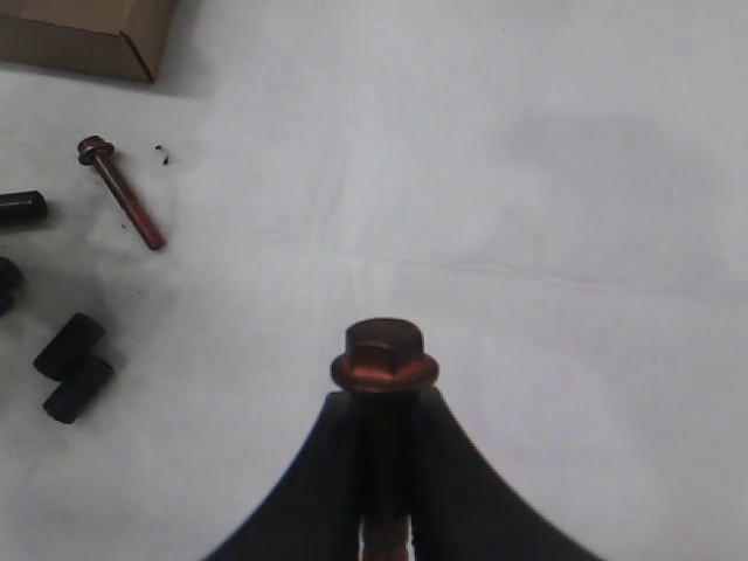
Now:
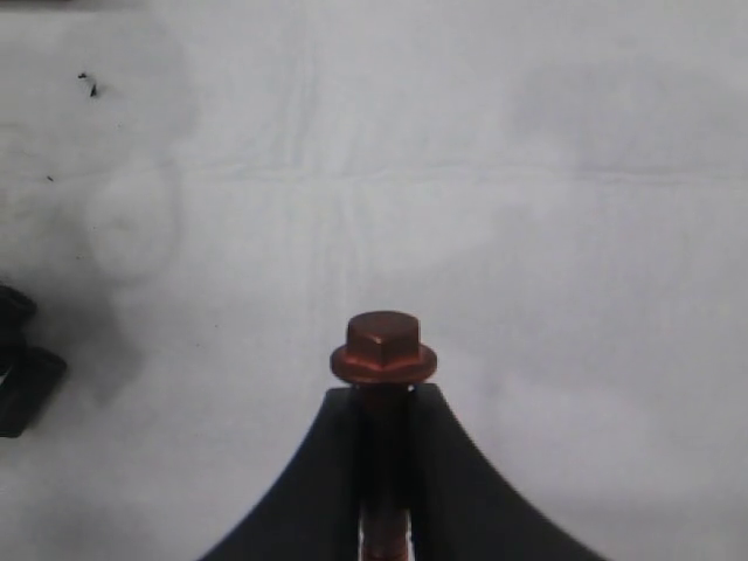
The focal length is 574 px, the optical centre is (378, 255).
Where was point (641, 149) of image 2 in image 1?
[578, 261]
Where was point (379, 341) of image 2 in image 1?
moved
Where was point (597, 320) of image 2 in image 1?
[532, 386]
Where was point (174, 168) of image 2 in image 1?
[224, 231]
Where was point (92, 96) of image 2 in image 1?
[165, 165]
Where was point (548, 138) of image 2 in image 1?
[512, 244]
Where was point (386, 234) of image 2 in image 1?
[383, 302]
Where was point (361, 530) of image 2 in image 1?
on the gripper
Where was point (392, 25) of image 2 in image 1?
[405, 141]
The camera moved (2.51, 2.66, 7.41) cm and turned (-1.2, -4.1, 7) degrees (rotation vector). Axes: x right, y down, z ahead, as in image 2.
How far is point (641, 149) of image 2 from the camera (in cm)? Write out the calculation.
Same point in image 1: (578, 261)
Lens distortion: small
With the camera's turn undone = (578, 261) rotated by (1.2, 4.1, -7) degrees = (624, 221)
Disparity in y = 221 - 149 = 72 px
Pixels from centre = 221 - 255 = -34 px
Depth = (focal length · move down - pixels from centre · move ahead) / disparity = (574 · 2.66 - (-34) · 7.41) / 72 = (1526.84 - (-251.94)) / 72 = 1778.78 / 72 = 24.7 cm
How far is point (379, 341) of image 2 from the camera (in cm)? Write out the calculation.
Same point in image 1: it moved, so can't triangulate
Estimated depth ≈ 9.7 cm
